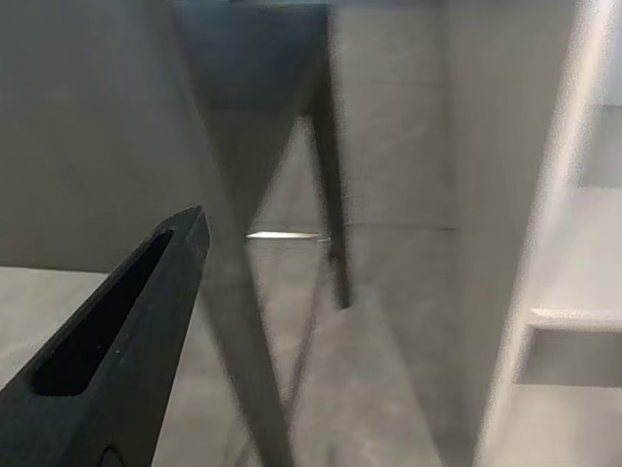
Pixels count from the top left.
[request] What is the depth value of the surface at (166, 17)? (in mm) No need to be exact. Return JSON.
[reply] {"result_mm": 308}
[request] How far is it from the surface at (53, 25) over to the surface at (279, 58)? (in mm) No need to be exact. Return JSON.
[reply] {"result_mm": 312}
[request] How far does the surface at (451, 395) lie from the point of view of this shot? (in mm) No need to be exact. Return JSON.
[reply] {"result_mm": 895}
